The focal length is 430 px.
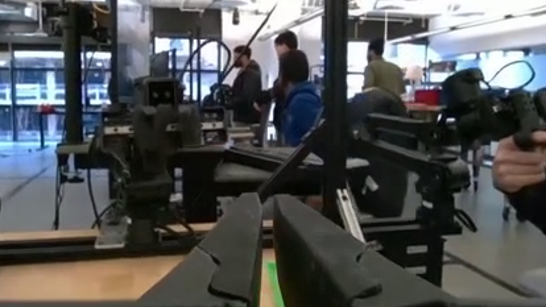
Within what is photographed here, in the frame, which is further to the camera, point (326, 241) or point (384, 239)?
point (384, 239)

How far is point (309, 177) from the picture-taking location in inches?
39.01

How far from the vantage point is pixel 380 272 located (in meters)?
0.069

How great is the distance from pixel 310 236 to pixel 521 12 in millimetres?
6137

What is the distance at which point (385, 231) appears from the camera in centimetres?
87.8

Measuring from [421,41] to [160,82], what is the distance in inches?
215.96

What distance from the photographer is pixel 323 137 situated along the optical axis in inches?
32.52

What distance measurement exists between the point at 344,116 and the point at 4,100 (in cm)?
533.6

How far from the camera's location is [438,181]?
90.2 centimetres

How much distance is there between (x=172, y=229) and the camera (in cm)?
79.6

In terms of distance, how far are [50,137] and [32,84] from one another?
68.9cm

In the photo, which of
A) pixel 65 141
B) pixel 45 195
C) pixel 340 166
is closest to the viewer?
pixel 340 166

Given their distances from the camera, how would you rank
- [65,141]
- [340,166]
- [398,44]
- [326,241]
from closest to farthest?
[326,241], [340,166], [65,141], [398,44]

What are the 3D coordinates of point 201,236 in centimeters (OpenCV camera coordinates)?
(-13.6, 15.5, 79.9)

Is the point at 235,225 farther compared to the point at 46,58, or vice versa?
the point at 46,58

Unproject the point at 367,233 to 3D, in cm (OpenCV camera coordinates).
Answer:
(18.2, 15.7, 87.1)

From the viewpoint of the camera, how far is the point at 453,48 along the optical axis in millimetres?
5601

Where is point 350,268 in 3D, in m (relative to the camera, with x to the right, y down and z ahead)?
(0.012, 0.018, 0.069)

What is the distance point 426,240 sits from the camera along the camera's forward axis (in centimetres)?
90.1

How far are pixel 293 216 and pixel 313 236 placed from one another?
0.011m

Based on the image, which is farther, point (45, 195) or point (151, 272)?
point (45, 195)

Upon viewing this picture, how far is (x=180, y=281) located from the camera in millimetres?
63

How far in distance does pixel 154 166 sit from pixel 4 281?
0.931 ft
